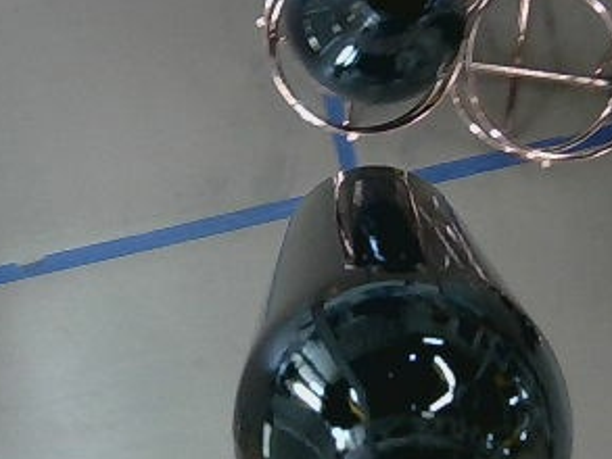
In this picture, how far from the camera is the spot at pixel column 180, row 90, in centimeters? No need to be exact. The camera is 53 centimeters from the spot at pixel column 180, row 90.
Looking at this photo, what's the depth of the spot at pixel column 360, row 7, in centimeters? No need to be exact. I'd estimate 27 centimeters.
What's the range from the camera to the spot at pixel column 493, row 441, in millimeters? About 188 millimeters from the camera.
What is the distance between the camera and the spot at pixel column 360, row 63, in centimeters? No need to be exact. I'd say 35 centimeters.
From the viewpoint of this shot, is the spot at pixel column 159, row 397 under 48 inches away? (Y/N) Y
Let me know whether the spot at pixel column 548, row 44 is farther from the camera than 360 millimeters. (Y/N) Y
